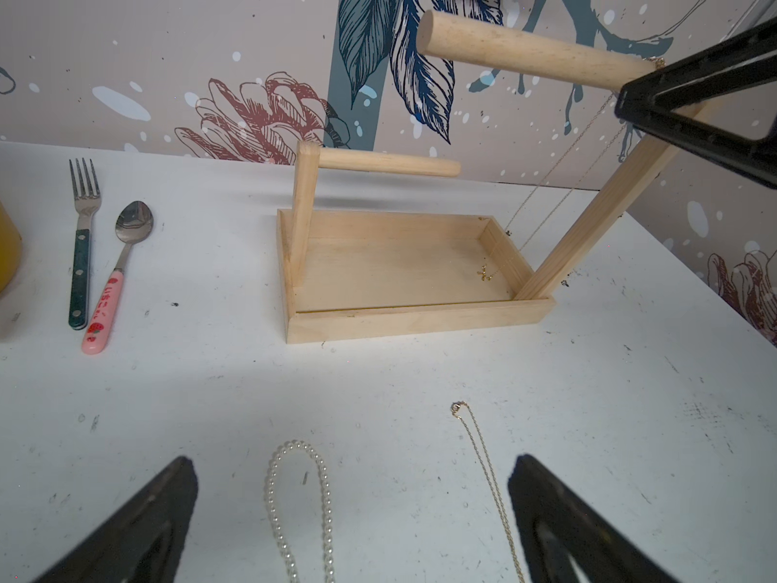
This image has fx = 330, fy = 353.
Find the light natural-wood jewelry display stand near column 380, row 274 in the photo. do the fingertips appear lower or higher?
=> lower
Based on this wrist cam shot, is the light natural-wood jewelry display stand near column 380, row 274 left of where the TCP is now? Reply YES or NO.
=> NO
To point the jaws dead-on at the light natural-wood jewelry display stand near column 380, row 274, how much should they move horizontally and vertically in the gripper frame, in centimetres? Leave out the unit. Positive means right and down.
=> 3.6, 8.0
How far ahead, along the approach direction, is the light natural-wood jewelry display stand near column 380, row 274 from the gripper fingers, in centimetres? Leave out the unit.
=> 29.7
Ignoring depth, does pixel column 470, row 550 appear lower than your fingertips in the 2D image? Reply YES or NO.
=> YES
